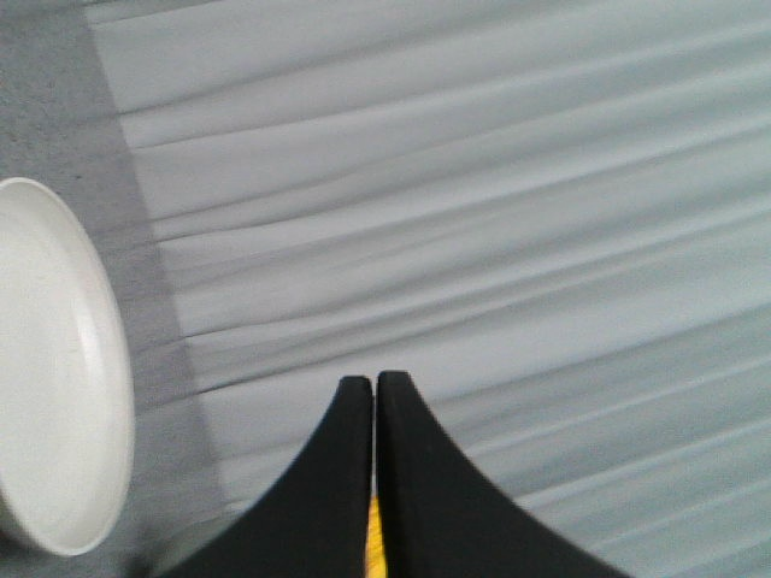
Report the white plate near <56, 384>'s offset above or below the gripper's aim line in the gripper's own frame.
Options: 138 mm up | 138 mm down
138 mm down
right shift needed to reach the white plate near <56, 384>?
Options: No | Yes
No
